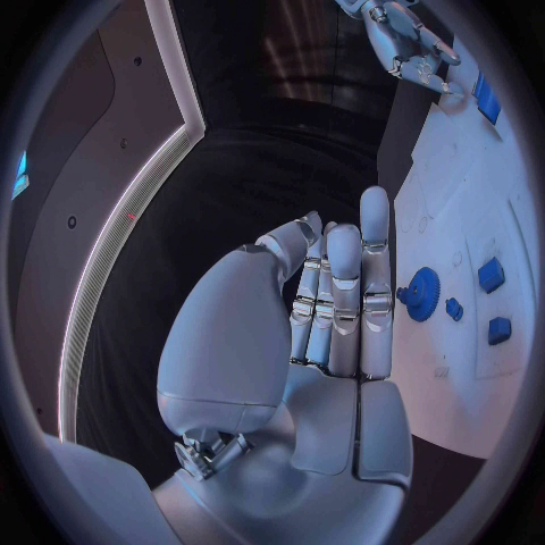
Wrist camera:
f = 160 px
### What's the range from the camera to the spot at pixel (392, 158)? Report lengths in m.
0.334m.

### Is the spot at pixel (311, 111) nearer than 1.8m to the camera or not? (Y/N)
Y.

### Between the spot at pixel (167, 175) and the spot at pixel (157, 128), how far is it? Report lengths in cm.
42.3cm.

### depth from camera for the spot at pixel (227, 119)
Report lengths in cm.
116.8cm.

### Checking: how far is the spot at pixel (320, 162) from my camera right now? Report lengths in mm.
915mm.

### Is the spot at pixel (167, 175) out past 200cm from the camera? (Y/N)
N.

